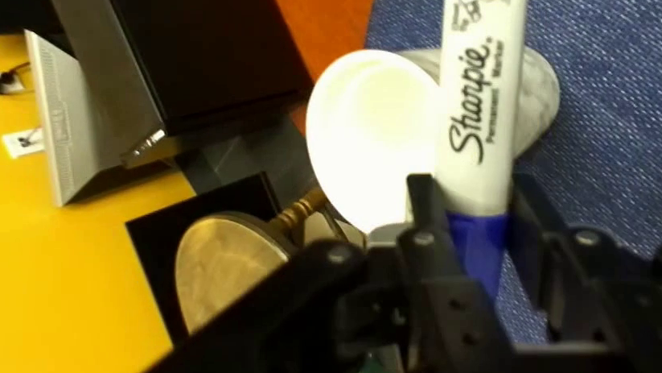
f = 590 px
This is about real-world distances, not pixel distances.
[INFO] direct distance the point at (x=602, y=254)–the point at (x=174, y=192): 163.7 centimetres
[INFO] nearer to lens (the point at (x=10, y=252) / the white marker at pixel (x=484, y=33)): the white marker at pixel (x=484, y=33)
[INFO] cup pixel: (x=540, y=97)
